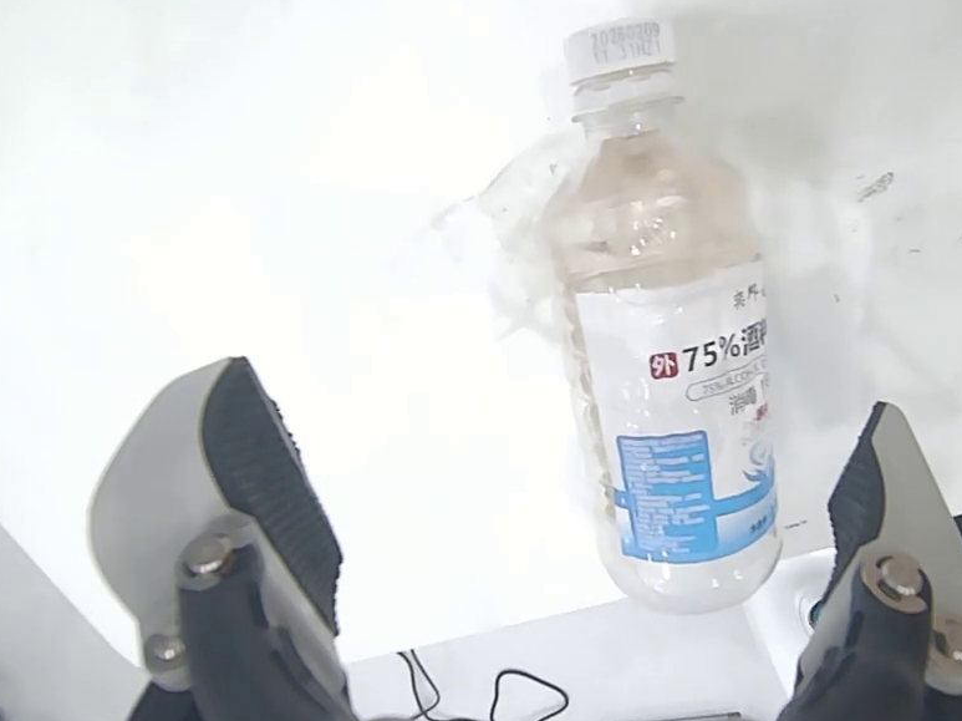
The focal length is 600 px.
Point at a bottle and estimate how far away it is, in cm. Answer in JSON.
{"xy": [652, 239], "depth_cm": 15.7}
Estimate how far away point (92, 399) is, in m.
0.25
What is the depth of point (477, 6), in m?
0.18
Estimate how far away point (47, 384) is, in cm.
25.0
